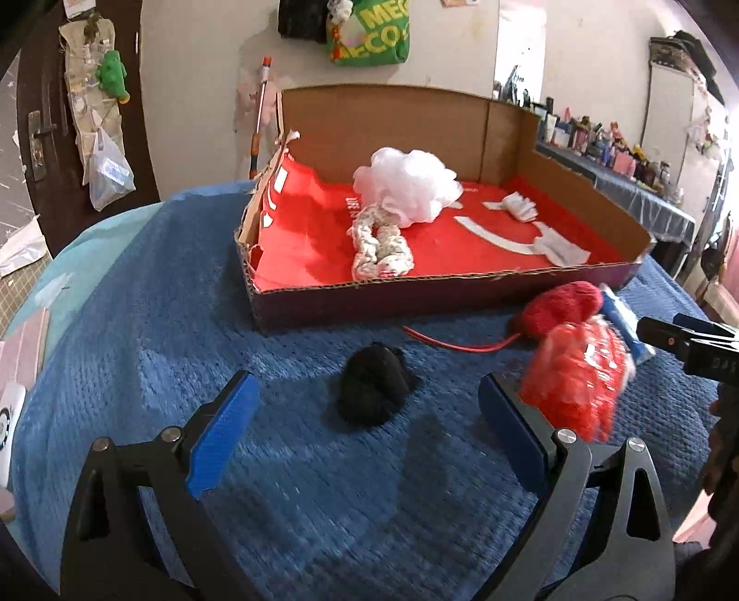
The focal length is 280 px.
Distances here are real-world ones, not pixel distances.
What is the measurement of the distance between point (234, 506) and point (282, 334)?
0.341 feet

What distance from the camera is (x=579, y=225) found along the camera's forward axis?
27.2 cm

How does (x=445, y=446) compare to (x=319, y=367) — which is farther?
(x=319, y=367)

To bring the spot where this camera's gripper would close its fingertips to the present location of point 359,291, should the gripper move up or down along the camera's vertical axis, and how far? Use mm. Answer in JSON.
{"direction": "up", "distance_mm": 37}

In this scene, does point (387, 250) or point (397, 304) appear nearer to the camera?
point (397, 304)

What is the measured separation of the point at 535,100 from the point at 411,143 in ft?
4.393

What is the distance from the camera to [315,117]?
11.93 inches

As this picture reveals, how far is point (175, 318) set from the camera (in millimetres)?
172

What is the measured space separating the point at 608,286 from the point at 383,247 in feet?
0.732

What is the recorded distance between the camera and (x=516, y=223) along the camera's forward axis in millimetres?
302

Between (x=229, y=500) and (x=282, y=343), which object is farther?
(x=282, y=343)

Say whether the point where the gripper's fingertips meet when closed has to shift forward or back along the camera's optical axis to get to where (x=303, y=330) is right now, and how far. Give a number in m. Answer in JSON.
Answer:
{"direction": "forward", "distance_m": 0.041}

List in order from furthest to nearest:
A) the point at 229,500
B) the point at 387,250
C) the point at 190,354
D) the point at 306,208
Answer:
the point at 306,208, the point at 387,250, the point at 190,354, the point at 229,500

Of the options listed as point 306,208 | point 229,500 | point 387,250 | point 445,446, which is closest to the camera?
point 229,500

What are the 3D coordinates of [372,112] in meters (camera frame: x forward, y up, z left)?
(0.309, 0.232, -0.007)

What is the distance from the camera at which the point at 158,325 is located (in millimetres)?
165

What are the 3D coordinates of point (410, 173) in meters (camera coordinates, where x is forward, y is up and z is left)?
(0.217, 0.100, -0.036)

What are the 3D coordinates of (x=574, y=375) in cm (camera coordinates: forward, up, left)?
(9.5, -3.4, -8.9)

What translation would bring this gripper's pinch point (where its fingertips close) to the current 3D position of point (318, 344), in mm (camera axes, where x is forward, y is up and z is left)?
(34, 6, 28)

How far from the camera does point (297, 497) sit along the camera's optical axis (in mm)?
98

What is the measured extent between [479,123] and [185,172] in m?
1.436

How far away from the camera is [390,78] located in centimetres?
99.0

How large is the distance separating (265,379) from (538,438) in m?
0.131

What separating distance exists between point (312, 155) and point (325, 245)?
0.179m

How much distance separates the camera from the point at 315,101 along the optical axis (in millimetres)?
289

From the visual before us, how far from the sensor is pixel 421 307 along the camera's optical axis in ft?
0.570

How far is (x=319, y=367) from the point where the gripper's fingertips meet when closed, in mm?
35
